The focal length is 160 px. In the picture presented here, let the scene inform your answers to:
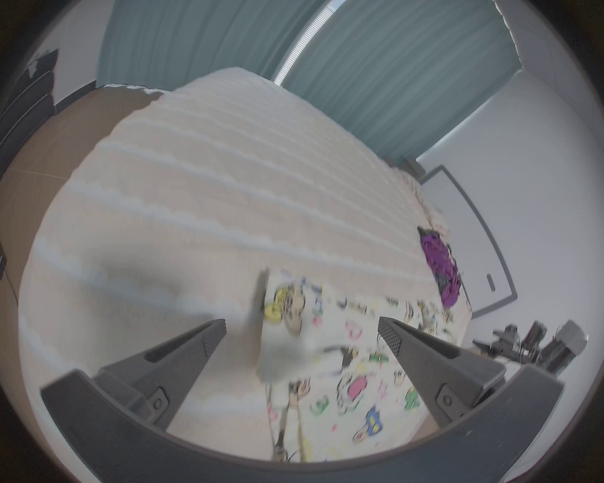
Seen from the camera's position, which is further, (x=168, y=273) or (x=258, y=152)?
(x=258, y=152)

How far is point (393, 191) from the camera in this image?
31.01 inches

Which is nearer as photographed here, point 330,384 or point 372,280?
point 330,384

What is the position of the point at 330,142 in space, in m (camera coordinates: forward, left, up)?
(0.555, -0.111, 0.375)

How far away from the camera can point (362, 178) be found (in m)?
0.543

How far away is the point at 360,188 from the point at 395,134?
5.210ft

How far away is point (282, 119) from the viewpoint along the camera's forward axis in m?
0.426

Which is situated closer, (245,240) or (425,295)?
(245,240)

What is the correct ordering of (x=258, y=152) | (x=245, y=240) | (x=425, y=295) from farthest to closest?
(x=425, y=295) > (x=258, y=152) > (x=245, y=240)

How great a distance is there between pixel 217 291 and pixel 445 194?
2018 millimetres

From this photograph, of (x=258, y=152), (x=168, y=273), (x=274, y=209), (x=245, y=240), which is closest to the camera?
(x=168, y=273)

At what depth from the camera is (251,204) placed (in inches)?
7.94

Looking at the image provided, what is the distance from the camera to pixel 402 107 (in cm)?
111.9

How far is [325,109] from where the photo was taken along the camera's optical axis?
117.2cm

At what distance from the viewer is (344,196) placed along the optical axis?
0.370 meters

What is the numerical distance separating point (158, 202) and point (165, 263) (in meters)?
0.068

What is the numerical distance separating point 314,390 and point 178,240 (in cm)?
19.2

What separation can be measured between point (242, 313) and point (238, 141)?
0.903 ft

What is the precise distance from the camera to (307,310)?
14.5cm

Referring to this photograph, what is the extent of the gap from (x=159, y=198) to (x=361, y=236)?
0.335 meters

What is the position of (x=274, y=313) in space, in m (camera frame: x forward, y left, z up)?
(0.128, 0.021, -0.059)

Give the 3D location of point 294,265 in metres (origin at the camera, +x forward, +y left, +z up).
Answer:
(0.194, 0.007, -0.029)

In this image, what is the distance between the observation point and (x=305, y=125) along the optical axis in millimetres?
513
